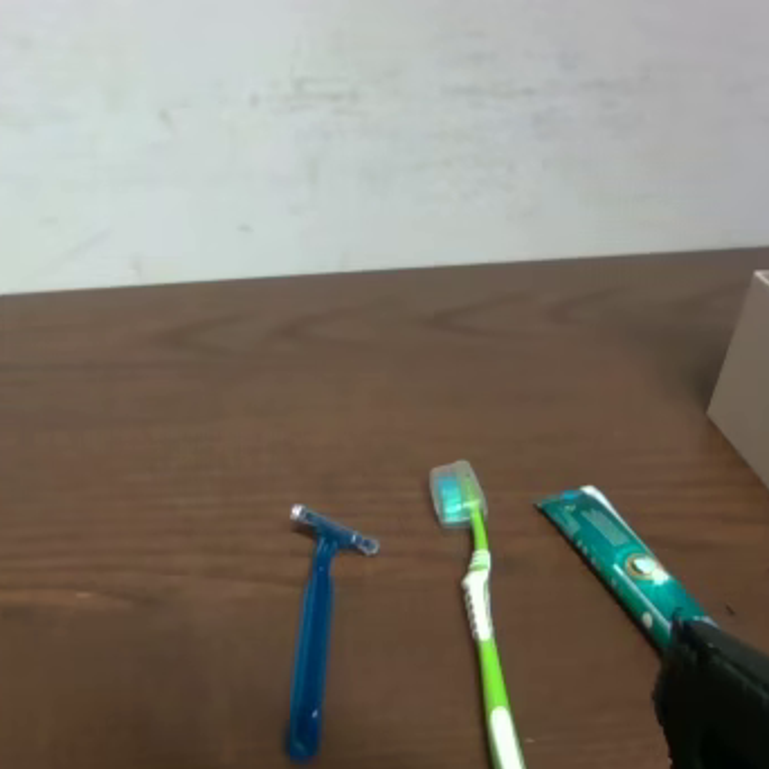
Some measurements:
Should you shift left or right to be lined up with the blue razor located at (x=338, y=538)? right
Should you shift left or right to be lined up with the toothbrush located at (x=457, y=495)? right
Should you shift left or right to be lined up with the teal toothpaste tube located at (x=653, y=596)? right
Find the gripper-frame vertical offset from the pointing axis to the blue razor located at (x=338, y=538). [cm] down: 13.8 cm
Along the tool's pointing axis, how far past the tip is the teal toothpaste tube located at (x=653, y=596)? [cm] about 16.2 cm
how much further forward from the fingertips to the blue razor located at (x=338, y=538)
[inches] about 8.5 in
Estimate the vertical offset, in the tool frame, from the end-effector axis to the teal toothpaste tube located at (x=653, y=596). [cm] down: 12.8 cm
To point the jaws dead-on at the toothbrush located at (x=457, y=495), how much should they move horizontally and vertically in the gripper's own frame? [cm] right: 8.0 cm, down: 12.5 cm
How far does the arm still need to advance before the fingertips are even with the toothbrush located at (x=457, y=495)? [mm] about 233 mm
